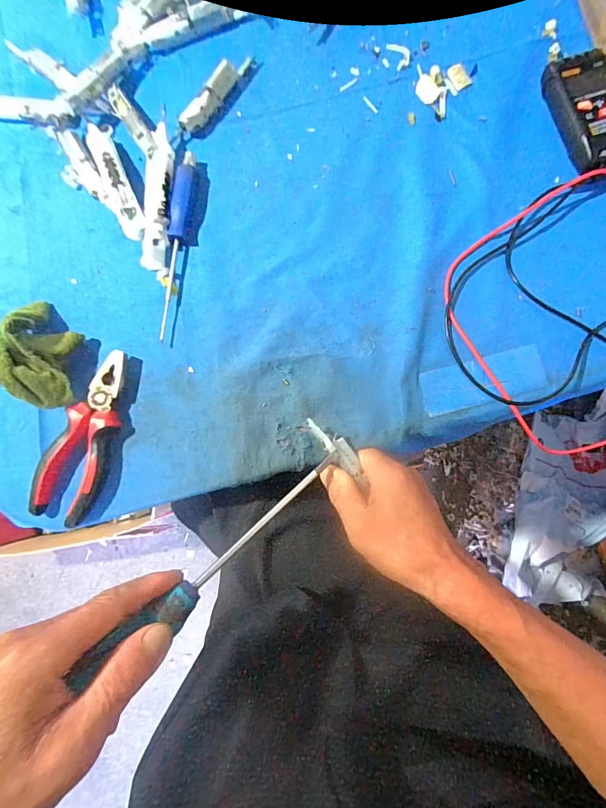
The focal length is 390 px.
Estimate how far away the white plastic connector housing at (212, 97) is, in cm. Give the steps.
Opposite edges: (248, 57), (188, 134)
Physical size parallel to the image plane ≈ 10.0 cm
Size in pixels = √((248 - 188)² + (134 - 57)²) = 98 px
Distance from the camera = focal length · physical size / size in pixels = 390 · 10.0 / 98 = 39.8 cm
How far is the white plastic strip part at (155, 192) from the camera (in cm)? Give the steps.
Opposite edges: (163, 121), (152, 271)
Physical size parallel to the image plane ≈ 14.8 cm
Size in pixels = √((163 - 152)² + (271 - 121)²) = 150 px
Distance from the camera = focal length · physical size / size in pixels = 390 · 14.8 / 150 = 38.5 cm
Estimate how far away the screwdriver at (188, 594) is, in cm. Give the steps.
Opposite edges: (63, 680), (316, 478)
Physical size parallel to the image plane ≈ 23.0 cm
Size in pixels = √((316 - 63)² + (680 - 478)²) = 324 px
Distance from the camera = focal length · physical size / size in pixels = 390 · 23.0 / 324 = 27.7 cm
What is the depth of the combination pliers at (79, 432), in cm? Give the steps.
Opposite edges: (108, 355), (45, 512)
Physical size parallel to the image plane ≈ 15.6 cm
Size in pixels = √((108 - 45)² + (512 - 355)²) = 169 px
Distance from the camera = focal length · physical size / size in pixels = 390 · 15.6 / 169 = 36.0 cm
